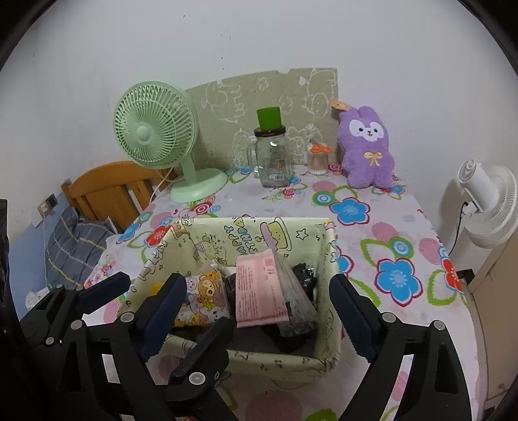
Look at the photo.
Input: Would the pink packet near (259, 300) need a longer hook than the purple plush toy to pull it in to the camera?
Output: no
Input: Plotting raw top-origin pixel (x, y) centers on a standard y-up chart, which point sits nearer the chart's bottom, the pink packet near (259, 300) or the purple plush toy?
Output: the purple plush toy
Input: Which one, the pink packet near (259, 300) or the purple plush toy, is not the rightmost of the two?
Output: the pink packet
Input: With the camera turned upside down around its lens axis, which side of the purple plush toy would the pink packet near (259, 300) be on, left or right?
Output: right
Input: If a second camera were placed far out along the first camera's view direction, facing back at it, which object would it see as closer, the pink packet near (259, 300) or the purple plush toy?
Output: the purple plush toy
